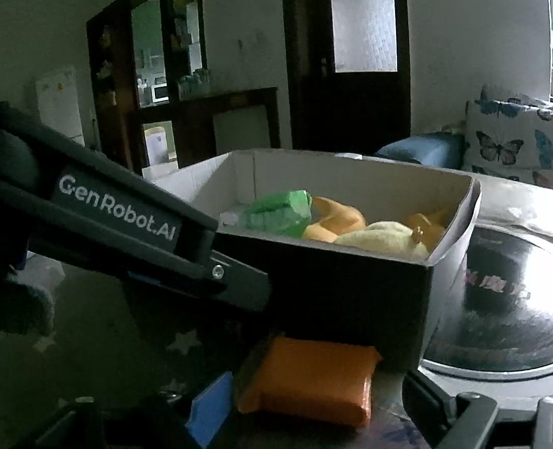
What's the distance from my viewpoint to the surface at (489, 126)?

142.4 cm

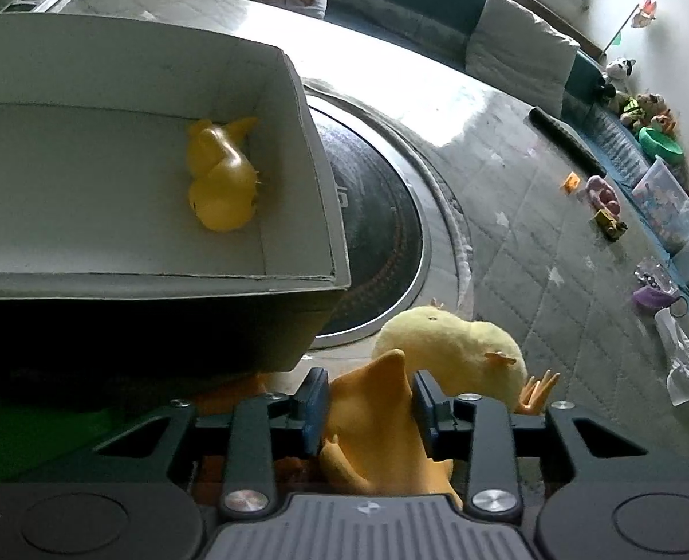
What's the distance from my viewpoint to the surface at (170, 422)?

8.5 cm

